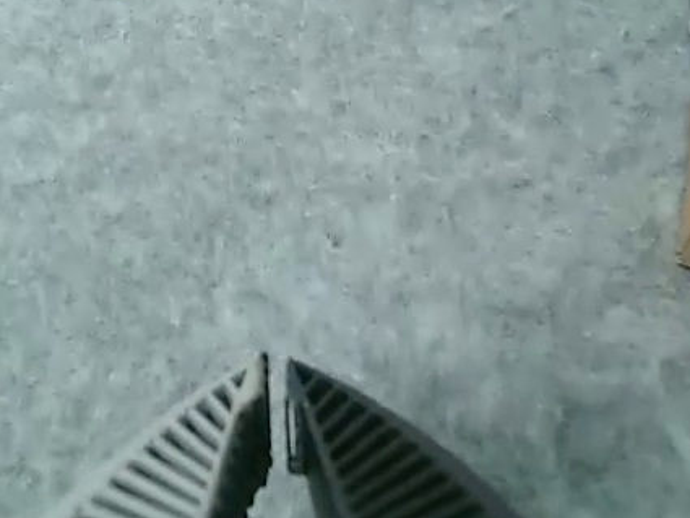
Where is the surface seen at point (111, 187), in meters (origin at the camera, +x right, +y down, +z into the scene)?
(-0.063, -0.019, 0.199)

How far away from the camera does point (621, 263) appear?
202 millimetres

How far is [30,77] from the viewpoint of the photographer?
21.7 centimetres

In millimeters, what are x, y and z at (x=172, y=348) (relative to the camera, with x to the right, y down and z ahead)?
(-42, 22, 179)

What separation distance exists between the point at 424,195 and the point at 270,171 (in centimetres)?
4.4

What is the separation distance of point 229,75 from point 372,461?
0.481 feet

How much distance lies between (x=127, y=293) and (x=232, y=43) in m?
0.085

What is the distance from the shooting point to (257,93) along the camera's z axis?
0.214 metres

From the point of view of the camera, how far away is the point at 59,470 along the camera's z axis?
167 mm

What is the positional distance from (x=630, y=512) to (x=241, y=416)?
109 mm

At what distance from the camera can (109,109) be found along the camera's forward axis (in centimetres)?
21.1

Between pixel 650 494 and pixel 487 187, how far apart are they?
3.54 inches

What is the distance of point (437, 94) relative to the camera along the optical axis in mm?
223

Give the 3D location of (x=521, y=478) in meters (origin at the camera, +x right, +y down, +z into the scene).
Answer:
(0.042, 0.052, 0.173)

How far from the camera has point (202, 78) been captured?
21.5cm

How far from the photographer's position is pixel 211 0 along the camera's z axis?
22.8 cm

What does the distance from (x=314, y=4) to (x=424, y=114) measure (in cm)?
5.1

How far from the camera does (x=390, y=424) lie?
10.7cm
